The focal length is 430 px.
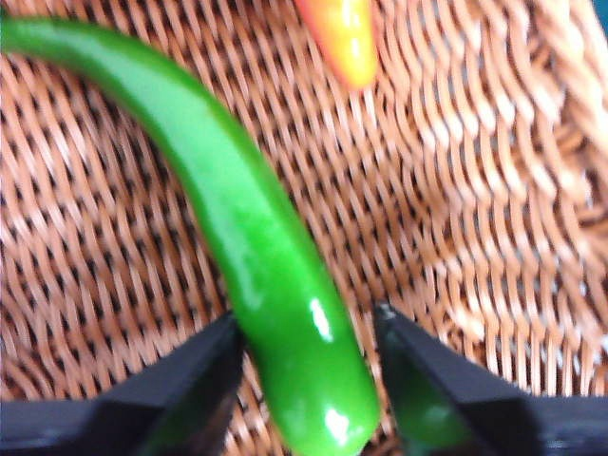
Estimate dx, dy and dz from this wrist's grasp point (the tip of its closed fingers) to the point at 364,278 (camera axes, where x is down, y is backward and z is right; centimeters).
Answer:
(-0.9, -2.4, 1.9)

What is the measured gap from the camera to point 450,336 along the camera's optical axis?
0.344 feet

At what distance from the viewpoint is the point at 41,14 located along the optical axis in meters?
0.142

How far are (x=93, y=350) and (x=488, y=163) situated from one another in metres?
0.145

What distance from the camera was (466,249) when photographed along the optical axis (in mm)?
150

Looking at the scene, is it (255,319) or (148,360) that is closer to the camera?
(148,360)

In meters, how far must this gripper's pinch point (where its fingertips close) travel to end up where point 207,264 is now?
0.042

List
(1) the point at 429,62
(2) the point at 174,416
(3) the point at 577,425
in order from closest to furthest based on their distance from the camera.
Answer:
1. (3) the point at 577,425
2. (2) the point at 174,416
3. (1) the point at 429,62

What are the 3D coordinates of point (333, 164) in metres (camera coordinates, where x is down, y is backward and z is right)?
(-0.023, -0.154, 0.008)

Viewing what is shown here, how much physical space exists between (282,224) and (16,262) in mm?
93

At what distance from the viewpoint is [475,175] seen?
141 millimetres

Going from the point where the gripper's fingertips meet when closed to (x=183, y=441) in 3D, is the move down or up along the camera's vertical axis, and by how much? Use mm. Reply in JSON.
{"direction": "down", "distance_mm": 18}

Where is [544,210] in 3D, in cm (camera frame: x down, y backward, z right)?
(-0.6, -13.2, 7.1)

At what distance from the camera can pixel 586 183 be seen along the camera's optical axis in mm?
124

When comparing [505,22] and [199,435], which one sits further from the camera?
[505,22]

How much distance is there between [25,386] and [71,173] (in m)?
0.074

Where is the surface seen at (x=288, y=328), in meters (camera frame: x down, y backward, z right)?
(0.027, -0.115, -0.006)

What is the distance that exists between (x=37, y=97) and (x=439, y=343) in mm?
147

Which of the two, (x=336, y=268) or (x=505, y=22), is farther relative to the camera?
(x=336, y=268)

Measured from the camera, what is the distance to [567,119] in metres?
0.121

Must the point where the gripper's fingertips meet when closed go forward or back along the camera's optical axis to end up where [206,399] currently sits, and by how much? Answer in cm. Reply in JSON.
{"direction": "back", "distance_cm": 3.3}

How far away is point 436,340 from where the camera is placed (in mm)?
106

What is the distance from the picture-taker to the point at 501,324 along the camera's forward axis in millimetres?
151

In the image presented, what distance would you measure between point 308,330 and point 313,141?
0.070m

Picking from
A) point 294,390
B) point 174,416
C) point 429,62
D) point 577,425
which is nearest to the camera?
point 577,425

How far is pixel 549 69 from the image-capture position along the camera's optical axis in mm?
118
